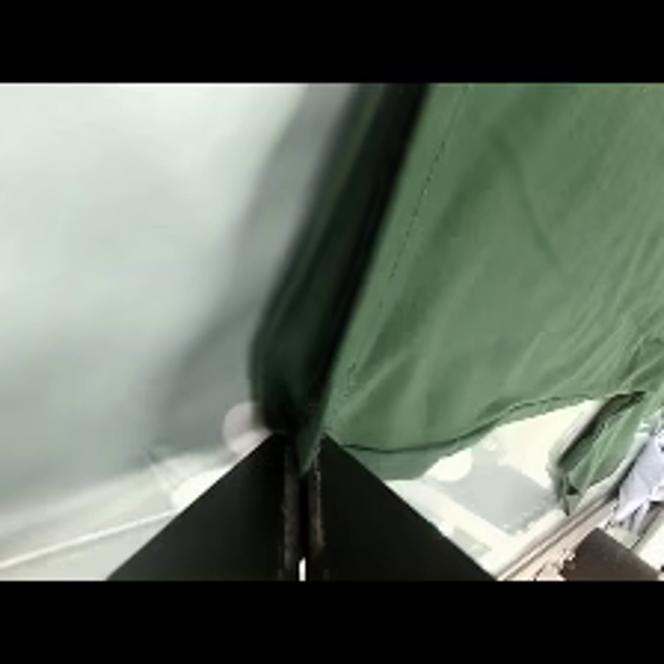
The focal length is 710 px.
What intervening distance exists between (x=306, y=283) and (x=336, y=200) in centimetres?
1.7

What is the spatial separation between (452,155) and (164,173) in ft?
0.243

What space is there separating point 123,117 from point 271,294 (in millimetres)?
50

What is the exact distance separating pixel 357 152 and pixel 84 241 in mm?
55

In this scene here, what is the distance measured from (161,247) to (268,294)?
0.097 ft

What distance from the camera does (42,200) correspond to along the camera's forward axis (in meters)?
0.098

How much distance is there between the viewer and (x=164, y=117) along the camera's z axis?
0.338 feet

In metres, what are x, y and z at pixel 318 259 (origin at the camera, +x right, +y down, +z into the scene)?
(0.002, -0.017, 0.141)

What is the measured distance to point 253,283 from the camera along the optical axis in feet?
0.443

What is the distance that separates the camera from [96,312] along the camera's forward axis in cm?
11.4

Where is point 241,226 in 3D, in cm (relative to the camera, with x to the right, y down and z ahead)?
(-1.2, -2.1, 12.5)

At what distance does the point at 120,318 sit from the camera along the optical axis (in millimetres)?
118

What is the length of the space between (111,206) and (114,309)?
0.019m

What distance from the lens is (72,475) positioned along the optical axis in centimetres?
13.1

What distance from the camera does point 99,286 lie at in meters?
0.112

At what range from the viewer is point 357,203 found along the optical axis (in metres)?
0.139

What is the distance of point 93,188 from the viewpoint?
10.2 cm

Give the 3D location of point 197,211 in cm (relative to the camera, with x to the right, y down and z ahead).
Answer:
(-1.8, -2.2, 11.7)
